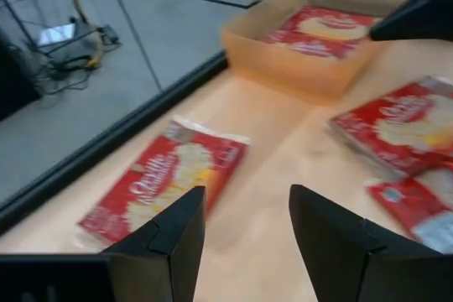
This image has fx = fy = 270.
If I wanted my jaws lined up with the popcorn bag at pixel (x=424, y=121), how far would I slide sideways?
Right by 20.5cm.
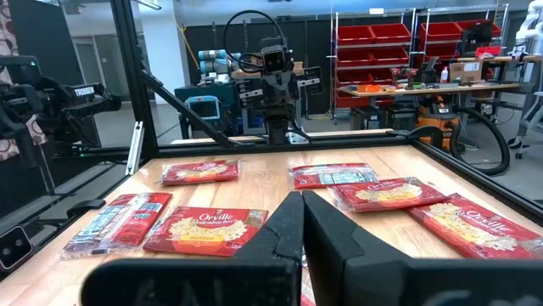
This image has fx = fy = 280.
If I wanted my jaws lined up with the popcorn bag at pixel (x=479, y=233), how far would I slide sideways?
Right by 25.5cm.
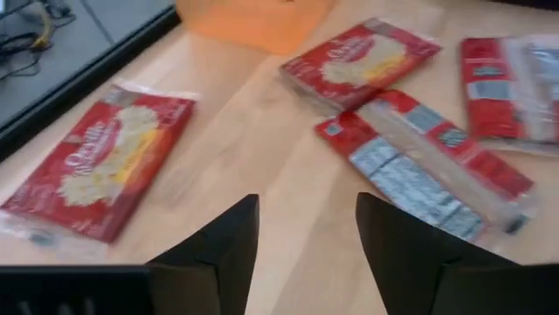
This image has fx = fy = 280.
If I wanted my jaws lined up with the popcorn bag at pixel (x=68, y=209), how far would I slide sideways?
Left by 18.8cm.
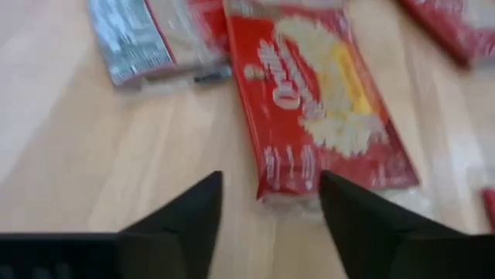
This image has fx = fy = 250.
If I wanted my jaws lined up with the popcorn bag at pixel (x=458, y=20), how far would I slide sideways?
Right by 17.8cm.
